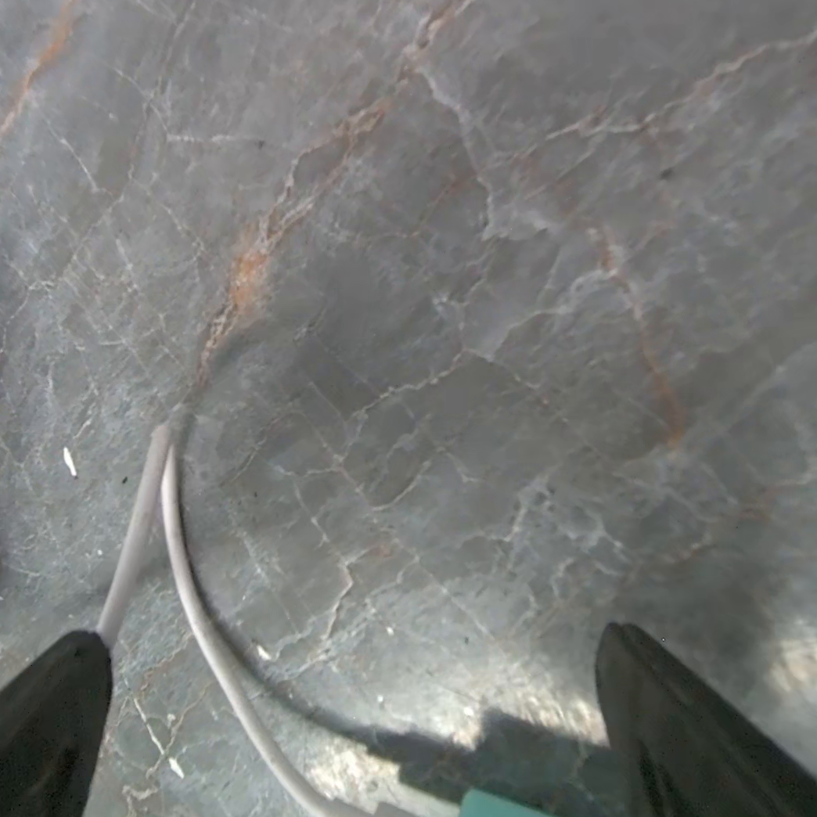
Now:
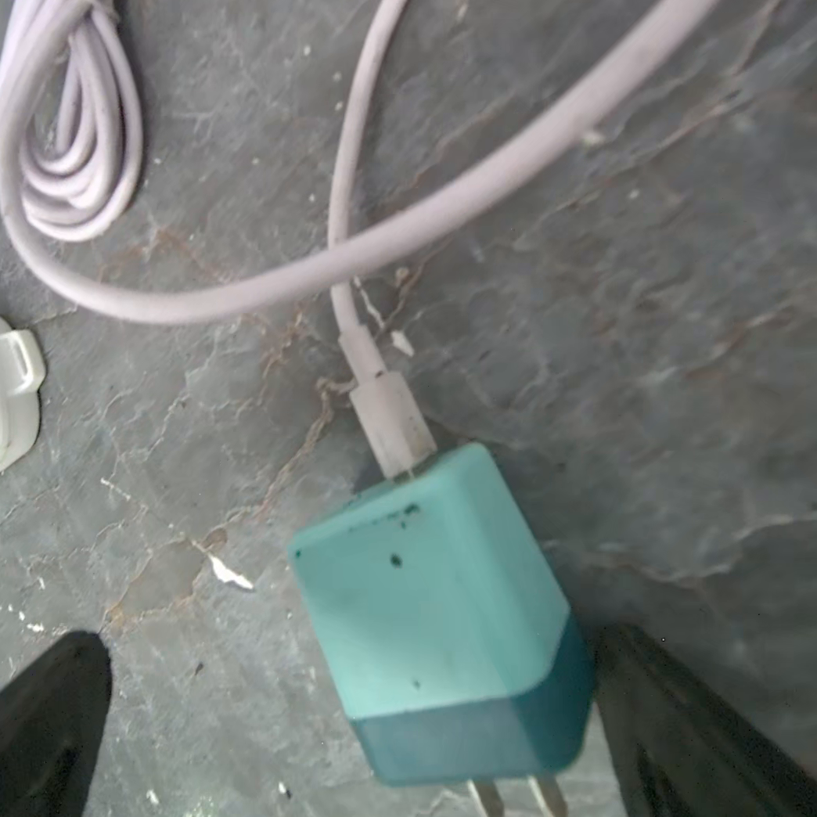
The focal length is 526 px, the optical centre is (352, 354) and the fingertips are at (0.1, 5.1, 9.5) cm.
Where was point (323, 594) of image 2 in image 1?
out of view
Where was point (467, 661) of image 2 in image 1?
out of view
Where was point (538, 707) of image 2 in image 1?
out of view
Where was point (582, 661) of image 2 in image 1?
out of view
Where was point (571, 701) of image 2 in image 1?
out of view
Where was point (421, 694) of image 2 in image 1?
out of view
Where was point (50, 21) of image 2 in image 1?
out of view
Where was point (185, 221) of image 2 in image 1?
[22, 646]
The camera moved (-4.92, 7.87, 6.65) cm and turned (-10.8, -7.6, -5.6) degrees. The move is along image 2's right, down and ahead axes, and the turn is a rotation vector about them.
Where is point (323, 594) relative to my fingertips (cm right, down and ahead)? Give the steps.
Match in image 1: out of view, so can't triangulate
Estimated depth ≈ 9.7 cm
Right of the camera ≈ -0.5 cm
Down from the camera ≈ 4.1 cm
From the fingertips = (right, down, depth) - fingertips = (-0.5, 4.1, 9.7) - (0.1, 5.1, 9.5) = (-0.6, -1.0, 0.2) cm
If I closed now, would that point be between the fingertips? maybe
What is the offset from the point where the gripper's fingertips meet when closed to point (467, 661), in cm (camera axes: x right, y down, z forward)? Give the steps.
Match in image 1: out of view, so can't triangulate
Estimated depth ≈ 8.3 cm
Right of the camera ≈ 1.8 cm
Down from the camera ≈ 4.5 cm
From the fingertips = (right, down, depth) - fingertips = (1.8, 4.5, 8.3) - (0.1, 5.1, 9.5) = (1.7, -0.6, -1.2) cm
If I closed now, would that point be between the fingertips? maybe
